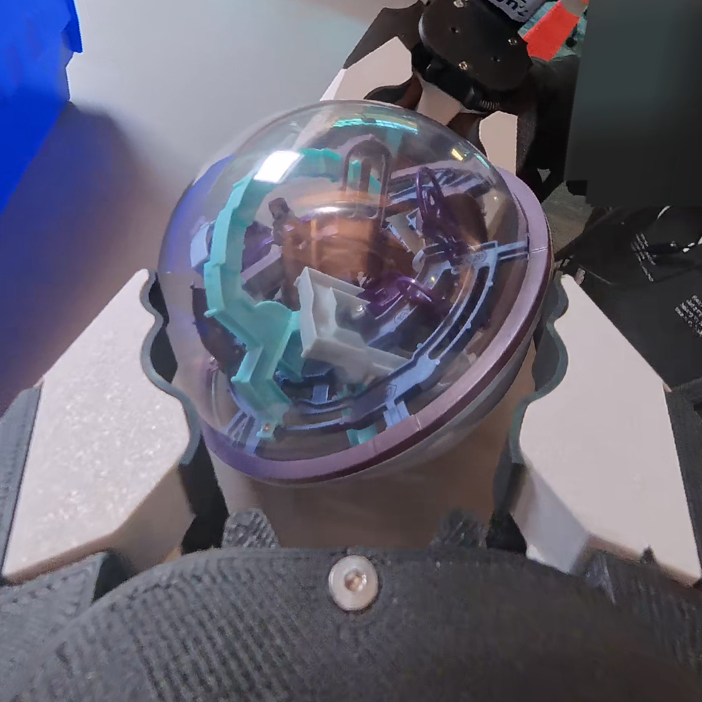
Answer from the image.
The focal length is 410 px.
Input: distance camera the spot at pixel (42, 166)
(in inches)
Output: 9.9 in or so.
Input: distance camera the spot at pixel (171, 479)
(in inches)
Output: 2.7 in or so.
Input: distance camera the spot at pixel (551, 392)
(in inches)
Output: 3.3 in or so.
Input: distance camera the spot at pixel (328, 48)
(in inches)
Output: 16.2 in or so.
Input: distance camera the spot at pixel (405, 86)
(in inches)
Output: 8.6 in or so.
